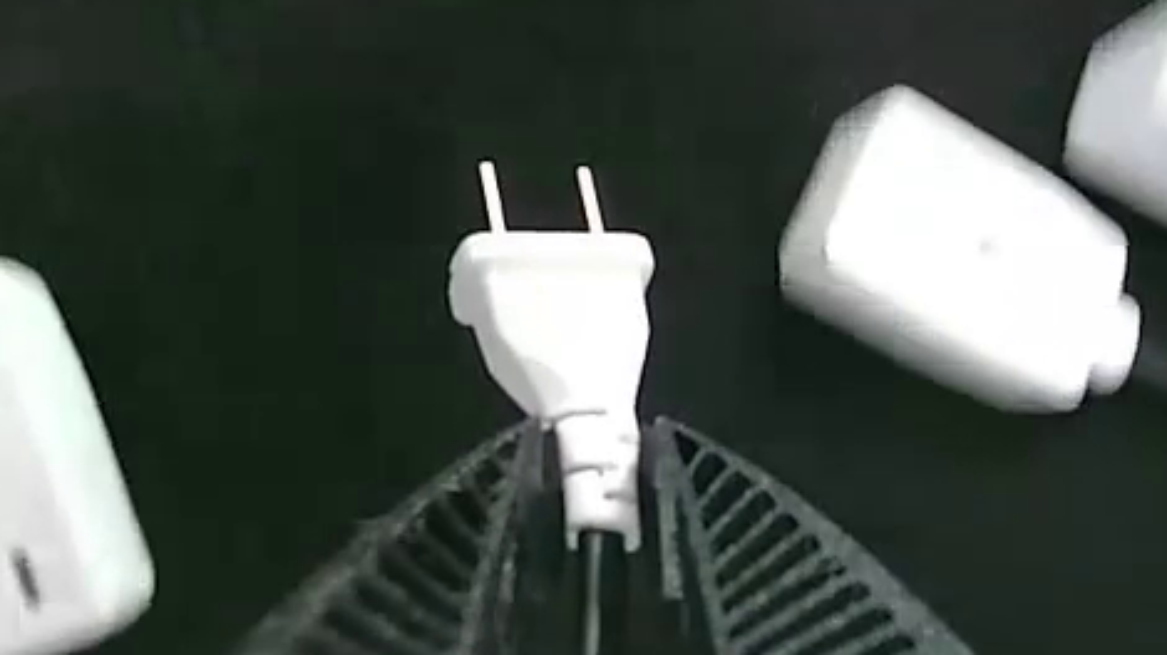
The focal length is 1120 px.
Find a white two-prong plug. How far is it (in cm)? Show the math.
Position in the image: (552, 313)
Endpoints: (481, 351), (645, 360)
Size in pixels = sqrt((645 - 481)**2 + (360 - 351)**2) = 164 px
Physical size ~ 2.0 cm
Depth = focal length * physical size / size in pixels = 1120 * 2.0 / 164 = 13.7 cm
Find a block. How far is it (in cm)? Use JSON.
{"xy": [1, 477], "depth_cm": 13.5}
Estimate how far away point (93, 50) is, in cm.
16.1
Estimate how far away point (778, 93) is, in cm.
18.7
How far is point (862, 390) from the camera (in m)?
0.183
